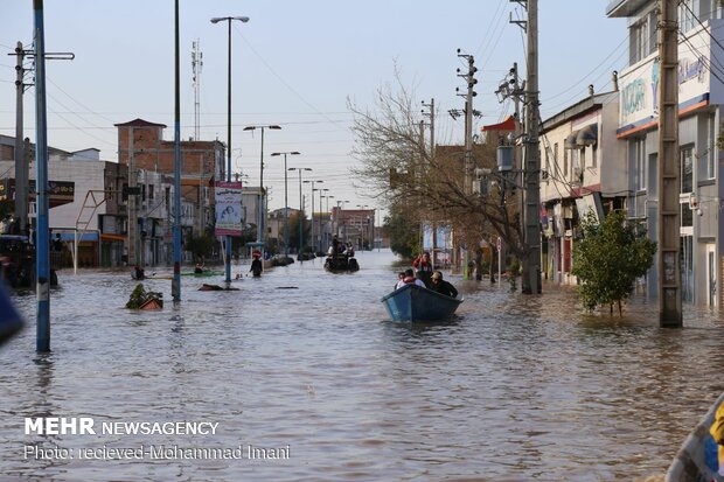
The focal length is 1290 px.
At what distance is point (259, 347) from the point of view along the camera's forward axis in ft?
78.5

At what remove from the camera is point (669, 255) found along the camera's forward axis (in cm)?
2712

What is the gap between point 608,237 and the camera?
107ft

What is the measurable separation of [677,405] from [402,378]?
4.31m

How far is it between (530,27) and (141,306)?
59.0 ft

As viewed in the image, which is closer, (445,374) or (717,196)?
(445,374)

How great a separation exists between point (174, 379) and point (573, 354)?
25.1 feet

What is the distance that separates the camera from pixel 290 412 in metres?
14.2

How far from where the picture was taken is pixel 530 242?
1839 inches

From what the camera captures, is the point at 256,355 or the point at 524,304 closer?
the point at 256,355

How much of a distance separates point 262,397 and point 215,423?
246cm

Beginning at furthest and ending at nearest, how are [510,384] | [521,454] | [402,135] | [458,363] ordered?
[402,135], [458,363], [510,384], [521,454]

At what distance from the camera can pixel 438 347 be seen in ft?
78.5

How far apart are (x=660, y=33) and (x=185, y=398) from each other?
51.2ft

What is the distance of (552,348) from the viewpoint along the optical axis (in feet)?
77.5

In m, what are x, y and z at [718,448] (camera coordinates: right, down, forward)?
(2.06, 1.20, 7.44)

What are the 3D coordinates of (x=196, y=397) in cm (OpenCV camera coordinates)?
(-200, 190, 1559)

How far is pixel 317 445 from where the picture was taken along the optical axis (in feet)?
39.0

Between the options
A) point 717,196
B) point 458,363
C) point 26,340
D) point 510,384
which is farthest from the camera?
point 717,196

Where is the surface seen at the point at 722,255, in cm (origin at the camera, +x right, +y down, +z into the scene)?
(989, 38, 3528)

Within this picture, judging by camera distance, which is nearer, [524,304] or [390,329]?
[390,329]

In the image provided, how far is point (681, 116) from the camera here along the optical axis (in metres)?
38.1

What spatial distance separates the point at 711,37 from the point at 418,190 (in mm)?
16195
